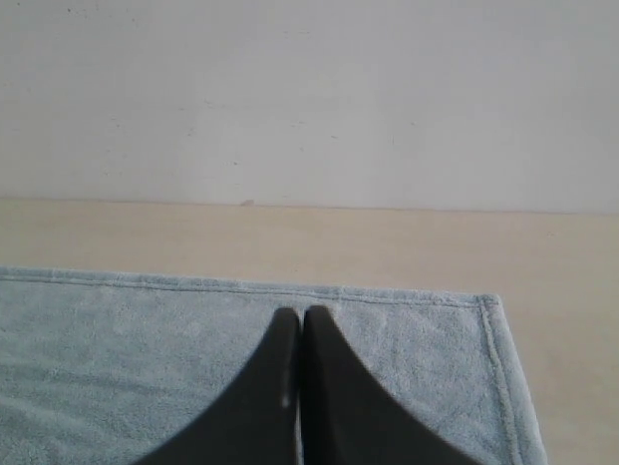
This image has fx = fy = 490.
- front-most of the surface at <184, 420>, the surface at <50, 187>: the surface at <184, 420>
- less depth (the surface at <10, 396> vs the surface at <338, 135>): the surface at <10, 396>
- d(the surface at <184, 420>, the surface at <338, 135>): 41.8 centimeters
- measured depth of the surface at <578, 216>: 65.3 centimeters
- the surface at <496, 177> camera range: 65.2 centimeters
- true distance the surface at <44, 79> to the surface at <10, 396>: 49.3 centimeters
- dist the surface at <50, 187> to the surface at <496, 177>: 69.2 centimeters
